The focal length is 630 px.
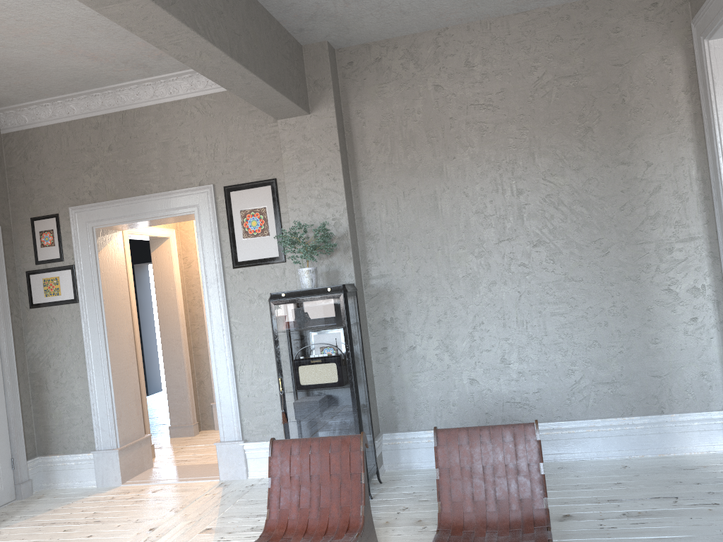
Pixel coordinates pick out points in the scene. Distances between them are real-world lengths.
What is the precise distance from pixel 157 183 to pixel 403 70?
2.23 m

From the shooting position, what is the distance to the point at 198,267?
23.4 feet

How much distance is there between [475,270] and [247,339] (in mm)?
1916

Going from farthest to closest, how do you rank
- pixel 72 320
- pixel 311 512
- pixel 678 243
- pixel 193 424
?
pixel 193 424 > pixel 72 320 > pixel 678 243 > pixel 311 512

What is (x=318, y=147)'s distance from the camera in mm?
4723

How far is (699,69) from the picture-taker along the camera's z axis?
4254 millimetres

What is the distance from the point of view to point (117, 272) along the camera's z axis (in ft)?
18.3

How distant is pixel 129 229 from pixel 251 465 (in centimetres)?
238

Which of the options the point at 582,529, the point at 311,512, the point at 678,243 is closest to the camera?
the point at 311,512

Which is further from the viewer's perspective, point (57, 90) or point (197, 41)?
point (57, 90)

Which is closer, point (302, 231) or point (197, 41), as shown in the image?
point (197, 41)

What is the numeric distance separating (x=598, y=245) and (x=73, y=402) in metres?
4.52

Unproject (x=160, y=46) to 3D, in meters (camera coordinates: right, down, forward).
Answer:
(-1.16, -1.14, 3.18)

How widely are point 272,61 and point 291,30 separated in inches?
20.9

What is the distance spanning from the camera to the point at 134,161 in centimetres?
526

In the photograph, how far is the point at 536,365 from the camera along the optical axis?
4.60m

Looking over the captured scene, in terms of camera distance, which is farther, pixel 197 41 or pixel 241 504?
pixel 241 504

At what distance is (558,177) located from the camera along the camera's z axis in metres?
4.56

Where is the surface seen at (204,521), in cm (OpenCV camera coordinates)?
(-123, 168, 418)

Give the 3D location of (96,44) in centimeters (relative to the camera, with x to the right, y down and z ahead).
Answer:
(-200, -156, 429)

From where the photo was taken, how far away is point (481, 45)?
15.3 ft

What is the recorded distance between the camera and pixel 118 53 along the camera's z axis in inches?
177

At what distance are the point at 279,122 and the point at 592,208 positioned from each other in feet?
7.95
